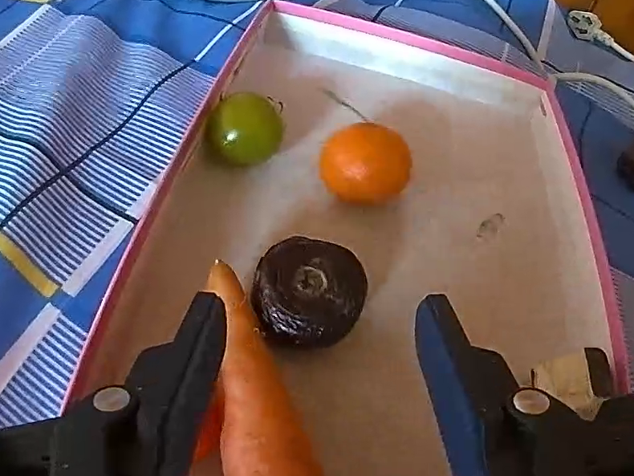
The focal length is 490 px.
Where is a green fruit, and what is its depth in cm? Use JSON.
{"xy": [244, 129], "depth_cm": 20.7}
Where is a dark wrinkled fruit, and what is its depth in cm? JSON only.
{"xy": [309, 292], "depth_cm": 16.3}
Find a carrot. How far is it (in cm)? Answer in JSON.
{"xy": [270, 433], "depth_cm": 12.5}
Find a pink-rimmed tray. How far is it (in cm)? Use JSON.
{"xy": [579, 177], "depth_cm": 23.2}
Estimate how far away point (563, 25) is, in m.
0.415
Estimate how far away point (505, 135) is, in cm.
28.1
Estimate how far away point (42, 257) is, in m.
0.169
